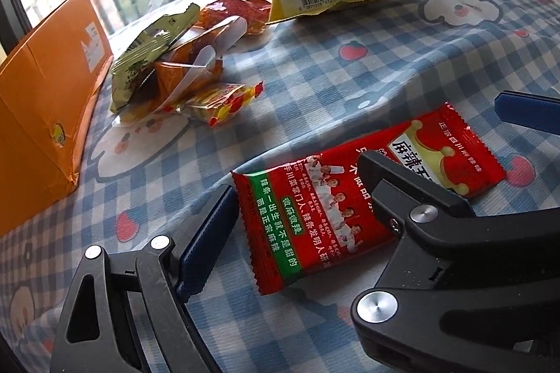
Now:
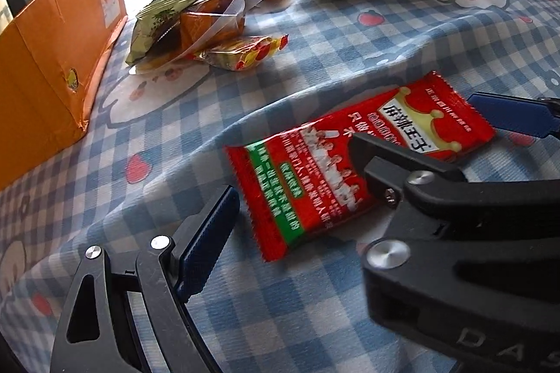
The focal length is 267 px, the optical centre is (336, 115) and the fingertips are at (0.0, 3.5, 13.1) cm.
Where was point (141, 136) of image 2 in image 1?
[128, 193]
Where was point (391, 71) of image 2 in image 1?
[372, 116]
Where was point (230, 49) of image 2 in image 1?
[204, 103]
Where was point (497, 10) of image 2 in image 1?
[490, 25]
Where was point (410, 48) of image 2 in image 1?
[393, 87]
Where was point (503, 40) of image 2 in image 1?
[497, 61]
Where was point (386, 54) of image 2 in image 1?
[368, 93]
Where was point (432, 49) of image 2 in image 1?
[418, 83]
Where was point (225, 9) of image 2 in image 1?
[195, 59]
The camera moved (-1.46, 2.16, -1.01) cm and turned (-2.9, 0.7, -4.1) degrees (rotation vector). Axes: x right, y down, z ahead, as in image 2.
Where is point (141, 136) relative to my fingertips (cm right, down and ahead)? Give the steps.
In image 1: (128, 193)
Lens distortion: too large to triangulate
Depth by eye ≈ 14.3 cm
Right of the camera ≈ -13.0 cm
Down from the camera ≈ 1.4 cm
Offset = (right, down, depth) - fingertips = (-13.0, 1.4, 14.3) - (0.0, 3.5, 13.1) = (-13.0, -2.1, 1.2) cm
Between the fingers? no
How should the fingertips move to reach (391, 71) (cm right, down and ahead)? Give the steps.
In image 1: (372, 116)
Lens distortion: small
Without the rotation = (372, 116) rotated by (2.9, -0.7, 4.1) degrees = (369, 105)
Disparity in y = 105 - 71 = 34 px
Pixels from centre = 105 - 115 = -10 px
Depth = (focal length * move down - pixels from centre * move ahead) / disparity = (267 * 2.16 - (-10) * (-1.01)) / 34 = (576.72 - 10.1) / 34 = 566.62 / 34 = 16.7 cm
Right of the camera ≈ 3.5 cm
Down from the camera ≈ -2.9 cm
Offset = (right, down, depth) - fingertips = (3.5, -2.9, 16.7) - (0.0, 3.5, 13.1) = (3.5, -6.4, 3.6) cm
Between the fingers? no
